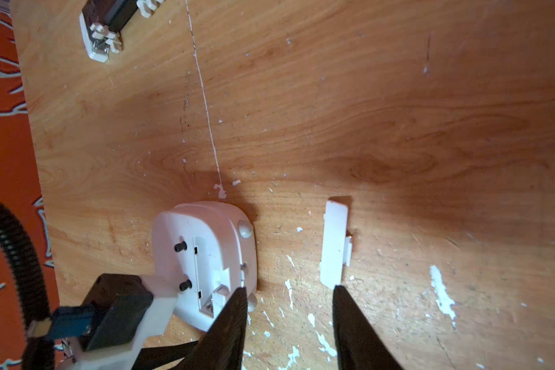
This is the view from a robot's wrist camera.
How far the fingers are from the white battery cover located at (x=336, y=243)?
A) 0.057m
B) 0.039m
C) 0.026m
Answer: A)
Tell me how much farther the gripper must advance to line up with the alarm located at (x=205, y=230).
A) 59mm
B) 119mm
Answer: A)
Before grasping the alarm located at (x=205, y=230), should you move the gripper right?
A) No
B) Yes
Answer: A)
